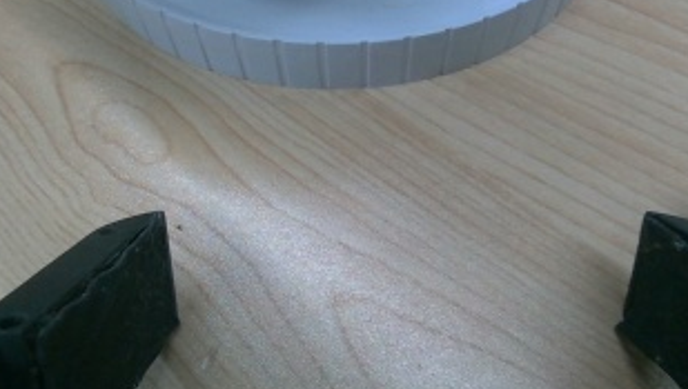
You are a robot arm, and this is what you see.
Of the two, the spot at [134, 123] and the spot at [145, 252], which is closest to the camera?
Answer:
spot at [145, 252]
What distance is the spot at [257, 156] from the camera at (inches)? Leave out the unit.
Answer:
4.5
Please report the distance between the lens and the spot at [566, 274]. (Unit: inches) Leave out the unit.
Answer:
3.9
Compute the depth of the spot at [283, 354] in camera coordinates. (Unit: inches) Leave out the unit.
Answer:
3.7
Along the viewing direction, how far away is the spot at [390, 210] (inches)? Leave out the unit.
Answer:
4.2
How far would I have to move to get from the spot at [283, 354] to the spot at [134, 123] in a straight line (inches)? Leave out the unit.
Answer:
2.7
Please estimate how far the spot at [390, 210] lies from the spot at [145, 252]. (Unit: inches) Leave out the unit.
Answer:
2.1
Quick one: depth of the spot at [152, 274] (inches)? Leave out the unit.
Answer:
3.1
